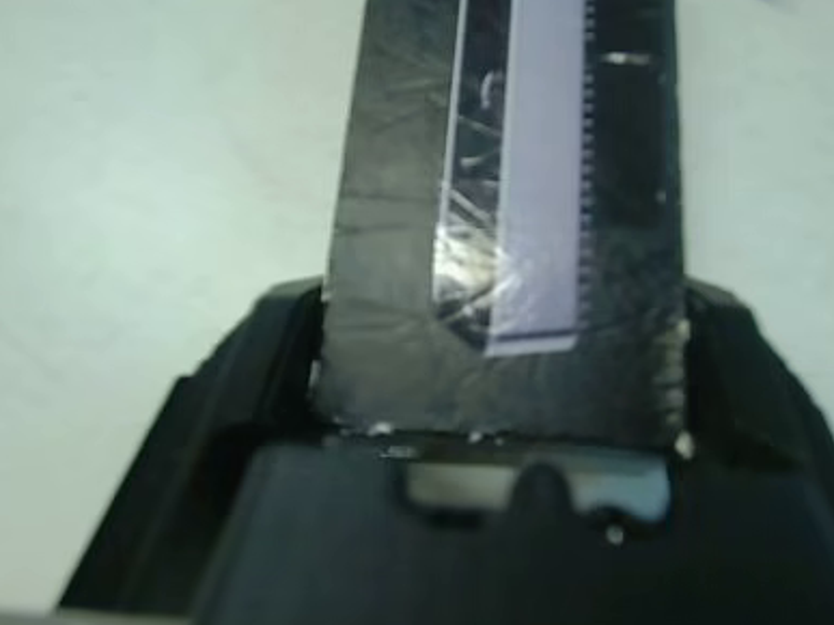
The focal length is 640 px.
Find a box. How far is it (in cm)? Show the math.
Location: (507, 289)
Edge pixels: (347, 136), (678, 156)
Apparent span = sqrt((678 - 347)**2 + (156 - 136)**2) = 332 px
Physical span ~ 5.4 cm
Distance from the camera = focal length * physical span / apparent span = 640 * 5.4 / 332 = 10.4 cm
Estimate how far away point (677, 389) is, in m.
0.092
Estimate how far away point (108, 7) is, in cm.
12.8
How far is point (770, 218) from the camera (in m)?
0.146
